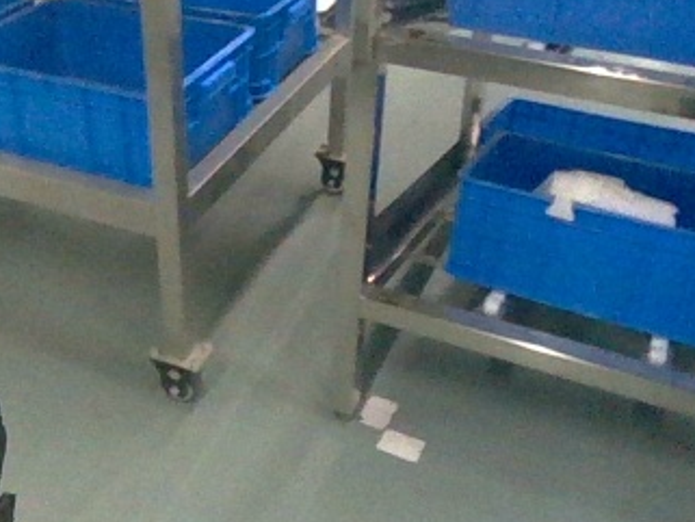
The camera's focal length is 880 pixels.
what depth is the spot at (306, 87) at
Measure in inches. Its depth is about 65.9 inches.
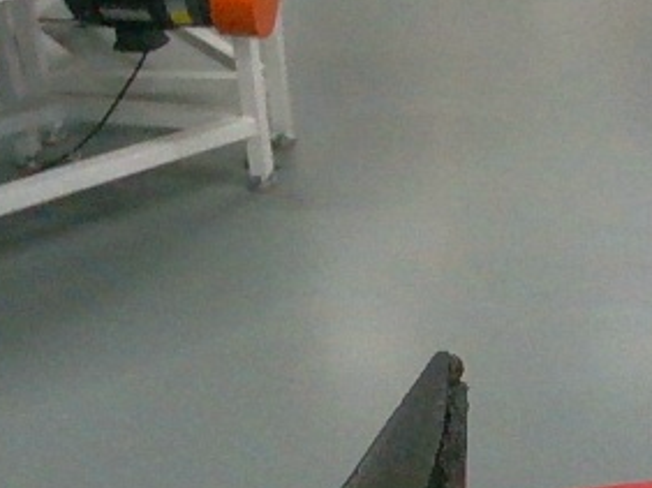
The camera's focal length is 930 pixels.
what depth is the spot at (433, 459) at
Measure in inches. Its depth is about 3.1 inches.
